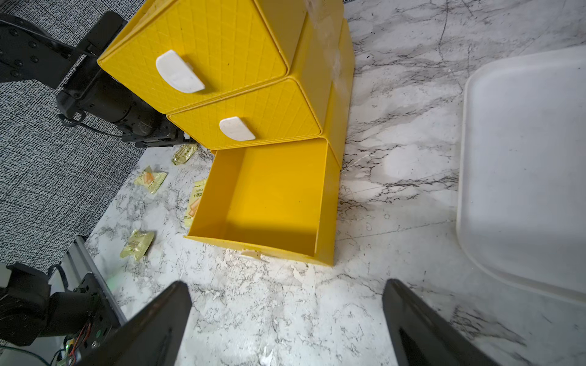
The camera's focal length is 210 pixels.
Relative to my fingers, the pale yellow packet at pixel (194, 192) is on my left.
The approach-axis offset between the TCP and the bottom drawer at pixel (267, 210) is 194 millimetres.
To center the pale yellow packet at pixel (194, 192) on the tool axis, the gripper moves 188 millimetres to the left and 125 millimetres down.
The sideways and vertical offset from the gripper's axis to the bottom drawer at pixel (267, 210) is 29 millimetres to the left and 91 millimetres down.
